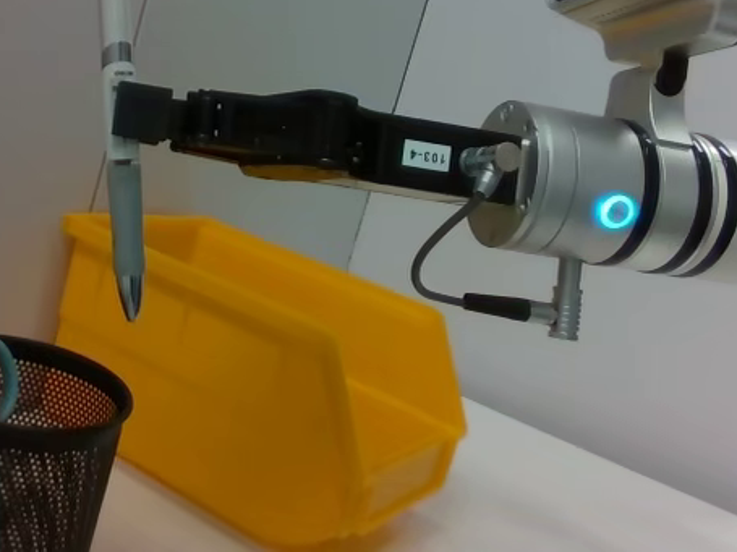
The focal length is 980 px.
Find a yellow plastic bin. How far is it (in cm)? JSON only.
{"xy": [298, 405], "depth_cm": 47.7}
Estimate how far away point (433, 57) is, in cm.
90.9
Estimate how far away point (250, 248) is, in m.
0.645
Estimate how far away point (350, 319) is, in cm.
60.1
